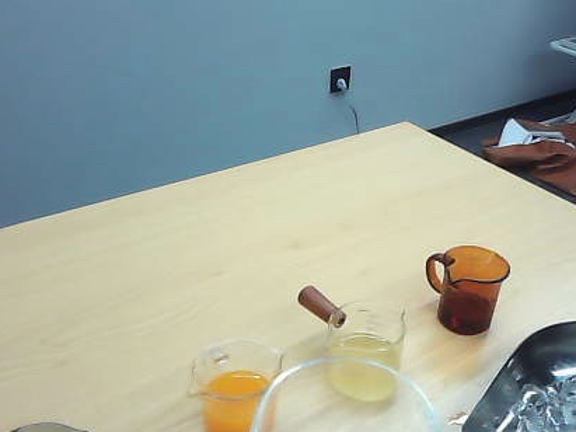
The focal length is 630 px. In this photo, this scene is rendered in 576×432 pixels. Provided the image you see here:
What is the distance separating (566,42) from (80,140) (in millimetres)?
2113

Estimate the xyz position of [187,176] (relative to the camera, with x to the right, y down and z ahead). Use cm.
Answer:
(-33.0, -13.0, 214.8)

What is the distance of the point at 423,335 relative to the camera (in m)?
0.553

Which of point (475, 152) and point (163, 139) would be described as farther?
point (475, 152)

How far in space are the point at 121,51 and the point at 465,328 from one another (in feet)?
4.985

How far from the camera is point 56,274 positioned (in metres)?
0.629

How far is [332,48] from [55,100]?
0.961m

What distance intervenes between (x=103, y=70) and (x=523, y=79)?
1.974 m

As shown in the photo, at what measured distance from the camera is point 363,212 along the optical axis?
74.0cm

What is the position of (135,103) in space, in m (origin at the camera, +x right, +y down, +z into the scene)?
(-0.439, -0.324, 1.923)

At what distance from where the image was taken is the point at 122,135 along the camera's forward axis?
1.948 metres

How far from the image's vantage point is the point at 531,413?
44.5cm

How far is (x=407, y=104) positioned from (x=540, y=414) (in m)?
2.277

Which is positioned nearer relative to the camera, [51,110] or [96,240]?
[96,240]

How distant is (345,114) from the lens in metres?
2.446

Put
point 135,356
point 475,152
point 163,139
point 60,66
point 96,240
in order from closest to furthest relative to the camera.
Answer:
point 135,356, point 96,240, point 60,66, point 163,139, point 475,152

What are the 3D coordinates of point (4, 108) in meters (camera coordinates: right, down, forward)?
(-0.713, -0.268, 1.714)

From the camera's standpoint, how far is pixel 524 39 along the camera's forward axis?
111.26 inches

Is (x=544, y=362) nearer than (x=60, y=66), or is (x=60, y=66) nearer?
(x=544, y=362)

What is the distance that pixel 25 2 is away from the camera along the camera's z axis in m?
1.631

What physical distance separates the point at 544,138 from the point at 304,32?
1140mm

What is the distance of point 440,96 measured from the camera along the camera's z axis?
2702 millimetres

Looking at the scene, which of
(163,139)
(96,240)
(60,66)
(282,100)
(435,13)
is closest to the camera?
(96,240)
